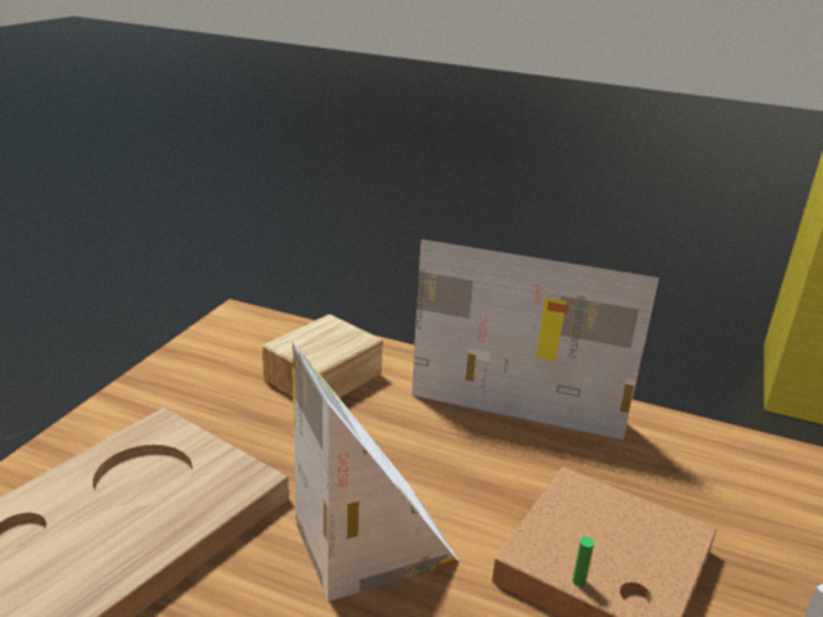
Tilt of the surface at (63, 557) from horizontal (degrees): 0
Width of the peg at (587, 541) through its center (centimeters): 0.6
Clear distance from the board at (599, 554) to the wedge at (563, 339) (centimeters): 5.2
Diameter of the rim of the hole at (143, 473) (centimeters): 4.4
